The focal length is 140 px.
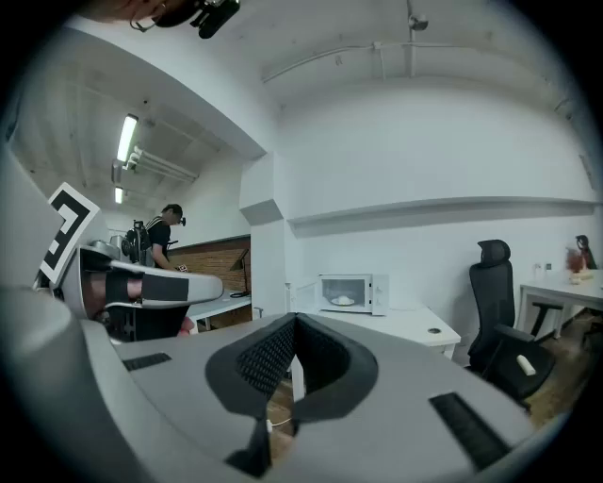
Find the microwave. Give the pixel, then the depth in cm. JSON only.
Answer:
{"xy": [350, 292], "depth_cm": 88.3}

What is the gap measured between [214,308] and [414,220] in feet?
5.657

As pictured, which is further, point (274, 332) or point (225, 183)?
point (225, 183)

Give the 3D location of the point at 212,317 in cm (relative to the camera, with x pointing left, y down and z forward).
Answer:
(134.7, 116.2, 181.3)

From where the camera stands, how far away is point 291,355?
0.301 feet

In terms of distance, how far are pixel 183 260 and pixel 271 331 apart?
3361 mm

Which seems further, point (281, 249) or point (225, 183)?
point (225, 183)

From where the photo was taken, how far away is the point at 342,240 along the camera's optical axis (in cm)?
113.7

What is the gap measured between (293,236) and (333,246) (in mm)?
366

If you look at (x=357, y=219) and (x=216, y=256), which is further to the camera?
(x=216, y=256)

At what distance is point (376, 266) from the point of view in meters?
1.002

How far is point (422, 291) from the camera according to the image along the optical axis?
827mm

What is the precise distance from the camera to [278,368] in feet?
0.243

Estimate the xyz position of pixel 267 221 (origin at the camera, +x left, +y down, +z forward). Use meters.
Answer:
(0.308, -0.181, 1.265)

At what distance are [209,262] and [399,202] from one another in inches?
95.47

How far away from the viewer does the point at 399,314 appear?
678 millimetres

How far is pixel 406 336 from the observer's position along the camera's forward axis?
45.2 cm

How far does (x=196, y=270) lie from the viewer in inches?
83.79
